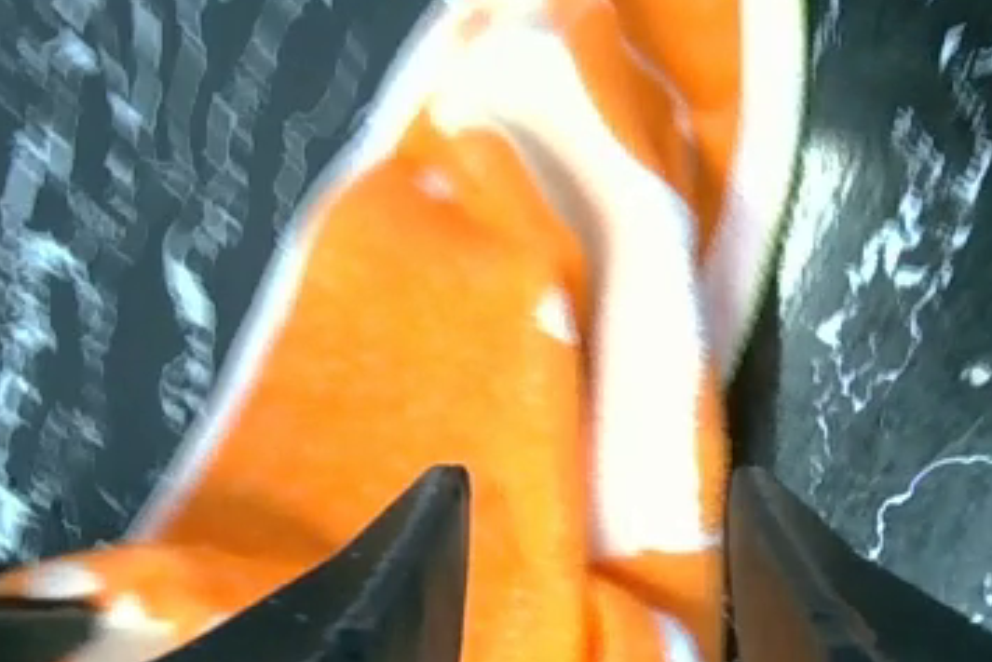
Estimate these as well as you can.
How far would the fingers have to move in a straight line to touch the orange towel @ column 515, row 283? Give it in cm. Roughly is fine. Reply in plain English.
Distance from the fingertips to the orange towel @ column 515, row 283: 13 centimeters.
